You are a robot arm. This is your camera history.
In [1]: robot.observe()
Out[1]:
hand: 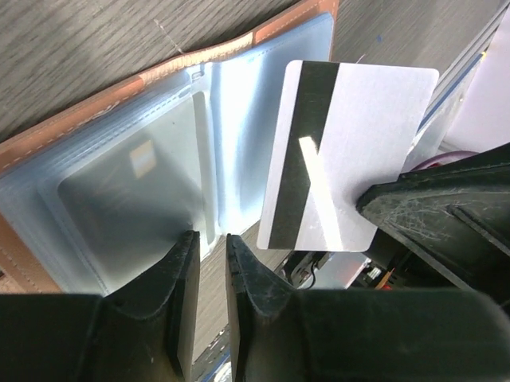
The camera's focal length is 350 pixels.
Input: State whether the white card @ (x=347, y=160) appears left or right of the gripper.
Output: right
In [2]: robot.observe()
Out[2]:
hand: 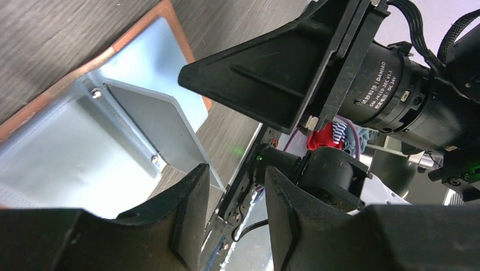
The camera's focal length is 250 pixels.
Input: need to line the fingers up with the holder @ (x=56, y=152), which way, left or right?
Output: left
